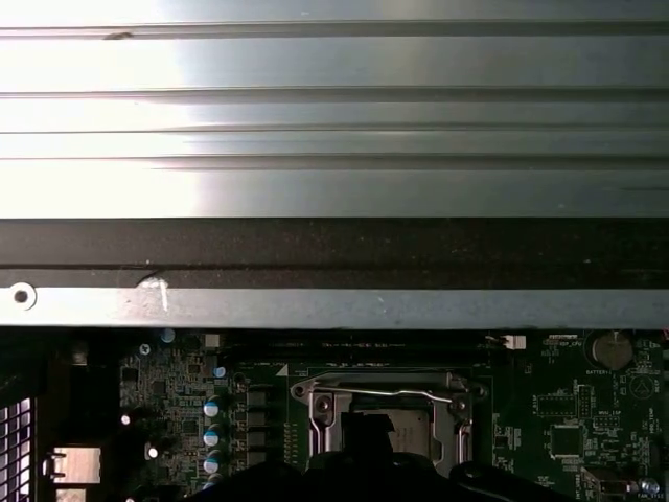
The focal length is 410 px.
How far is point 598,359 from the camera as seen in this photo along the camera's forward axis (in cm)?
20.9

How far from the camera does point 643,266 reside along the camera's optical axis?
6.7cm

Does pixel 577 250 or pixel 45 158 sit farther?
pixel 45 158

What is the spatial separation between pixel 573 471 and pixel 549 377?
50 millimetres

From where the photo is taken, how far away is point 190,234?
0.068 m

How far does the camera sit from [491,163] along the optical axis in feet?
0.799

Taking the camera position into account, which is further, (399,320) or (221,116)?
(221,116)

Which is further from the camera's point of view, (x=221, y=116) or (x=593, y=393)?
(x=221, y=116)

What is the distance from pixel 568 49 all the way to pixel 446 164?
0.097 metres

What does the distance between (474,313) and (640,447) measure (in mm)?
217

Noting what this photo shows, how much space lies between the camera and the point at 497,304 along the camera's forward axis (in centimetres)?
6.9

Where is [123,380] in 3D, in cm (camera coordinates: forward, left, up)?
(21.8, 11.2, -6.6)

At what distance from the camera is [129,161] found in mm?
248

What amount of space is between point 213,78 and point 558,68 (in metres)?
0.203

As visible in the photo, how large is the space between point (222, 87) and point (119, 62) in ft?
0.208

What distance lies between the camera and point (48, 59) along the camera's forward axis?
24.5 centimetres

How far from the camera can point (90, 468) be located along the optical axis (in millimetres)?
189

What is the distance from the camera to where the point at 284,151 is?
0.245 m

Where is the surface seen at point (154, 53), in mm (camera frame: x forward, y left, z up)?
(244, 108, 121)

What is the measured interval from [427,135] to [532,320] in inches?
7.63

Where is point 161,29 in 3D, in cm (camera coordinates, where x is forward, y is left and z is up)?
(24.4, 10.3, 13.5)

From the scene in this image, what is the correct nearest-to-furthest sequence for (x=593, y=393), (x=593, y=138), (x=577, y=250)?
(x=577, y=250)
(x=593, y=393)
(x=593, y=138)

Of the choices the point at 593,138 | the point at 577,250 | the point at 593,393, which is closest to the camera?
the point at 577,250
